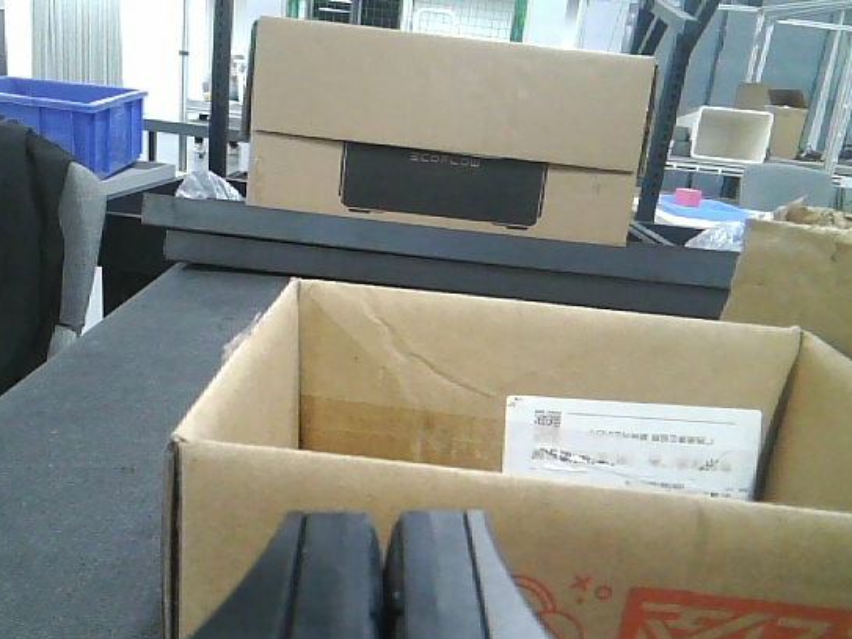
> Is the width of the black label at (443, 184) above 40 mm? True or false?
true
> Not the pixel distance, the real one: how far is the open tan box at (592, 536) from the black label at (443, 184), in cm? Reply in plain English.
The open tan box at (592, 536) and the black label at (443, 184) sit about 81.0 cm from each other.
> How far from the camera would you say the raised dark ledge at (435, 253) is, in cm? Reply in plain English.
The z-distance from the camera to the raised dark ledge at (435, 253) is 93.9 cm.
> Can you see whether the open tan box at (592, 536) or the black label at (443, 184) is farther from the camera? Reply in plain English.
Depth comparison of the open tan box at (592, 536) and the black label at (443, 184): the farther is the black label.
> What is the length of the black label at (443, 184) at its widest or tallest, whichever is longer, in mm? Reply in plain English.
From one end to the other, the black label at (443, 184) is roughly 255 mm.
